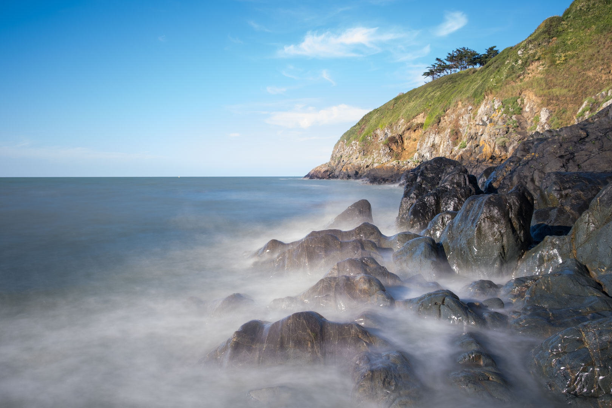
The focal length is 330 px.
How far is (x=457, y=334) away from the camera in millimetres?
4758

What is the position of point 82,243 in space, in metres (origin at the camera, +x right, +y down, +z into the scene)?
(-8.86, 1.58, 13.09)

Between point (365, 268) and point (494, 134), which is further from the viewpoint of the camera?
point (494, 134)

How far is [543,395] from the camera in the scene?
12.0ft

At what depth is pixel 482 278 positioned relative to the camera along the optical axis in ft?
23.1

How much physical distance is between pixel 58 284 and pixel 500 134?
3115 cm

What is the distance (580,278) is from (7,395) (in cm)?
848

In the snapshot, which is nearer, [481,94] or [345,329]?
[345,329]

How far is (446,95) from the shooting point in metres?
46.9

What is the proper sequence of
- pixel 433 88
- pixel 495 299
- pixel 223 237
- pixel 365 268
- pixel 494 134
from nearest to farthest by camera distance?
pixel 495 299
pixel 365 268
pixel 223 237
pixel 494 134
pixel 433 88

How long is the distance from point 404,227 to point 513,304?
6.35 m

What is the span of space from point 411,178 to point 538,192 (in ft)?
19.7

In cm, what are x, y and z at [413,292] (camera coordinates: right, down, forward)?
(209, 171, 641)

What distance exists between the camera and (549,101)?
27188mm

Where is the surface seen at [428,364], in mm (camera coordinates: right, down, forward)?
(1587, 2081, 4277)

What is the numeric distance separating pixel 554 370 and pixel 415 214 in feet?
26.1

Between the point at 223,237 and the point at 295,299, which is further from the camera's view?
the point at 223,237

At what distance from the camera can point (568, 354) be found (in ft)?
11.8

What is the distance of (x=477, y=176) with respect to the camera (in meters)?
21.7

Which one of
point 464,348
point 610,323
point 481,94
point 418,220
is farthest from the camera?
point 481,94

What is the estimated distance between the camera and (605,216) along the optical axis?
19.1ft

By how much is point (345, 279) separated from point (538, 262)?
3928mm

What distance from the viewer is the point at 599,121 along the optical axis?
44.4ft
